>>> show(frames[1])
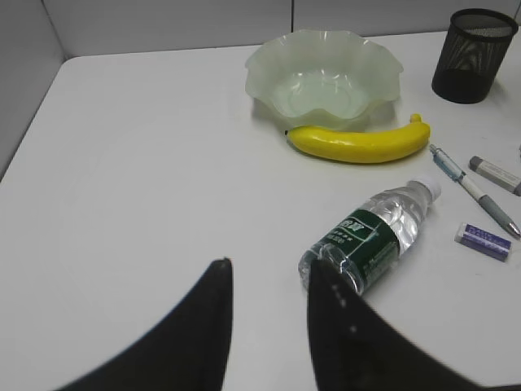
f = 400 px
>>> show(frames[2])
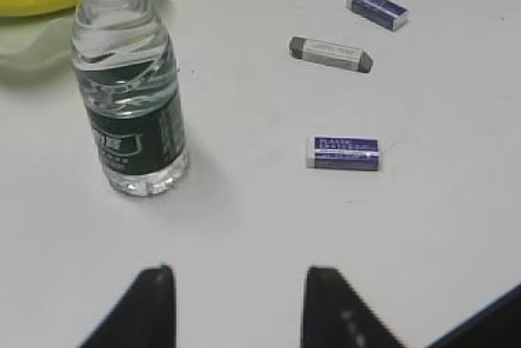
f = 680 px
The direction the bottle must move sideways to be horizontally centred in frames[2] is right.
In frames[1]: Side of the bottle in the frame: right.
